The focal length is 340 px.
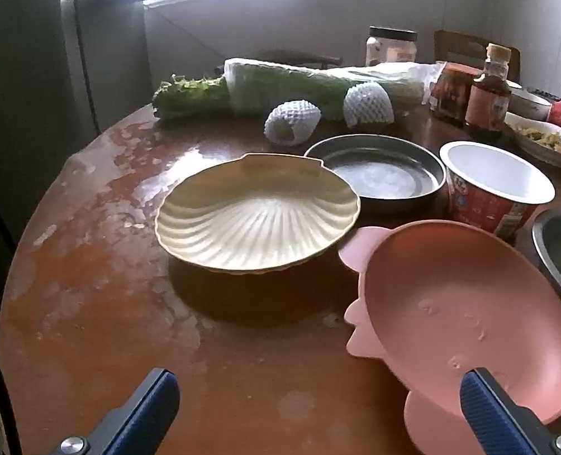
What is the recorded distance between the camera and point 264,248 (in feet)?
0.790

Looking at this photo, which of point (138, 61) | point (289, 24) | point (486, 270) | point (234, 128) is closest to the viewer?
point (486, 270)

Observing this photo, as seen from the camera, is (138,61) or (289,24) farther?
(289,24)

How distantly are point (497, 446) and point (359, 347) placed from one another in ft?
0.289

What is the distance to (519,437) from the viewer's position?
2.22 inches

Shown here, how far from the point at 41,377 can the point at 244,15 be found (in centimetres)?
141.3

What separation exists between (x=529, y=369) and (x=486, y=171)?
0.211 meters

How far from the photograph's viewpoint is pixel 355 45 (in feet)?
4.236

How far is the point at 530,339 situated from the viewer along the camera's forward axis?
161 millimetres

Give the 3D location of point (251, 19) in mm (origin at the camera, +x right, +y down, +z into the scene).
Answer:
(-141, -855, 1216)

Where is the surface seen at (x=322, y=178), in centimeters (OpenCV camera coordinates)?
(3.3, -4.0, 27.9)

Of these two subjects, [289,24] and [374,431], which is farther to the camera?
[289,24]

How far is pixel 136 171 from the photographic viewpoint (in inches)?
14.81

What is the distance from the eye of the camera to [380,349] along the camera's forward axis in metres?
0.147

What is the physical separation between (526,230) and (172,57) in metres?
1.403

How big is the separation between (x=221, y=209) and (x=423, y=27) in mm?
1449

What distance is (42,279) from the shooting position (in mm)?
238

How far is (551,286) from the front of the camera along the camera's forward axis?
168 millimetres

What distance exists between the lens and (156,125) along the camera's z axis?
0.507m

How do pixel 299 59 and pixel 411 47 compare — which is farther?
pixel 299 59

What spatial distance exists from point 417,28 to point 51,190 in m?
1.479

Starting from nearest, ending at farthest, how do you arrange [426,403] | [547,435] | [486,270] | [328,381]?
[547,435], [426,403], [328,381], [486,270]

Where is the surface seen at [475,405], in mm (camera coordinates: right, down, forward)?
(59, 54, 82)
